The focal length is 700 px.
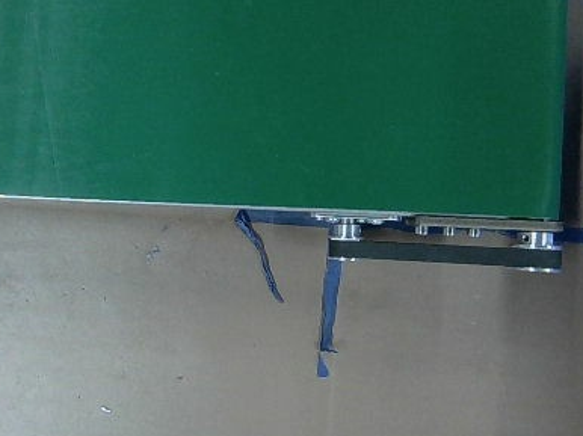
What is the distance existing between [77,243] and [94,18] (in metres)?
0.15

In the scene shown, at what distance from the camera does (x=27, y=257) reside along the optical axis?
0.45 metres

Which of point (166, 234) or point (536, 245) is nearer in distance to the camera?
point (536, 245)

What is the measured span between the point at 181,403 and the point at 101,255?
11.0 cm

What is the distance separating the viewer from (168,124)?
0.38 metres

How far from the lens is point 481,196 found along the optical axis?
15.38 inches

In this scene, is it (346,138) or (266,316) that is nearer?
(346,138)

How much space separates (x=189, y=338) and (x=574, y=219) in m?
0.26

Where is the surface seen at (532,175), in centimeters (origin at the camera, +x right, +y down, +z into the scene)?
(12.9, -2.3, 39.3)

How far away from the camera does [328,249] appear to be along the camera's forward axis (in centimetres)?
41.6

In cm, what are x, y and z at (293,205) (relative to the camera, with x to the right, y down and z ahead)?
(0.1, -0.7, 38.4)

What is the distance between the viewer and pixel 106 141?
38.0cm

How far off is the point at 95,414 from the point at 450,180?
26.7 cm

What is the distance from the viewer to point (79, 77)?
1.250ft

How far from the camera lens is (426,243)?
0.40m

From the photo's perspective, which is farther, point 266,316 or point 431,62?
point 266,316

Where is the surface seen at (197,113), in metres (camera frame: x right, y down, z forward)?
(-0.052, -0.057, 0.384)

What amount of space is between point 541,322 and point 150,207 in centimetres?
26.2

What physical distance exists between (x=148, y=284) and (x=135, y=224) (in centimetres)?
4.1

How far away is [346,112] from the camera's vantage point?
38.9cm

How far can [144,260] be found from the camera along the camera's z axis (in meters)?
0.45
